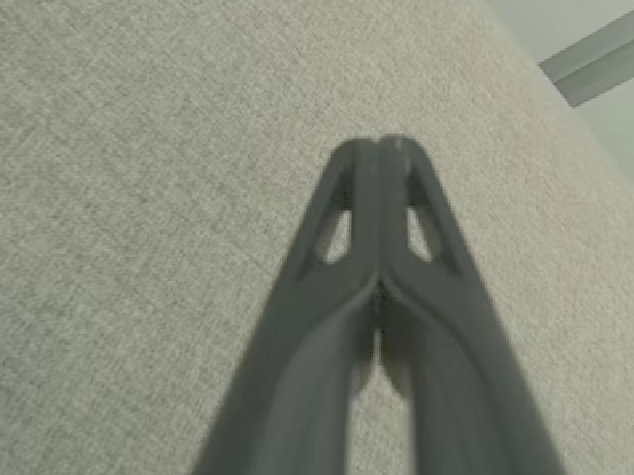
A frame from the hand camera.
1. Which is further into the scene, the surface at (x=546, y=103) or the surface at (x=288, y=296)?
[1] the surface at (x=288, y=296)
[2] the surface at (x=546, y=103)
2
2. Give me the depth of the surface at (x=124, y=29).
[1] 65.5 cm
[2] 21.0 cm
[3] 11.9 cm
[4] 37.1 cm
2
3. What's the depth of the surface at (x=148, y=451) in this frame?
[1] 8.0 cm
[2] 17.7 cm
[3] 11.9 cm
2
